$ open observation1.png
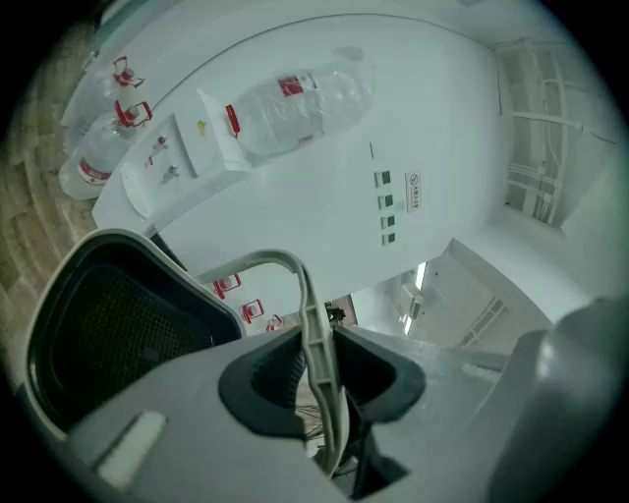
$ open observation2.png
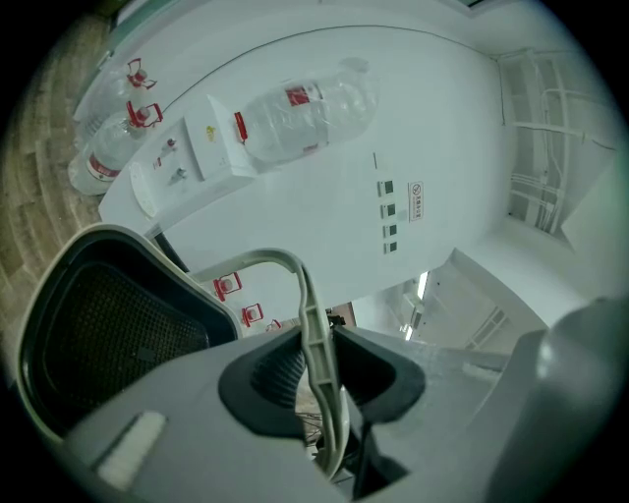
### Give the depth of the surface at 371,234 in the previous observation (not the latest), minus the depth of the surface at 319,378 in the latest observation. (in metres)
0.77 m

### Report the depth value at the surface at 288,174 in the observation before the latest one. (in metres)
0.62 m

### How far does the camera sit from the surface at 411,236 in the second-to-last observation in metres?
0.90 m

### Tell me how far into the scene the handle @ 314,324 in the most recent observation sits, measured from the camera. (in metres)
0.10 m

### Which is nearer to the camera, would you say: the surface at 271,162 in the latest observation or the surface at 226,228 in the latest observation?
the surface at 271,162 in the latest observation

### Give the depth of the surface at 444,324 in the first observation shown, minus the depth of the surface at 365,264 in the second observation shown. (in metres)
1.81 m

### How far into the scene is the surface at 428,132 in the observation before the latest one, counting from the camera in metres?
0.55 m

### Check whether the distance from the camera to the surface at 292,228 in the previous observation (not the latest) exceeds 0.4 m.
yep

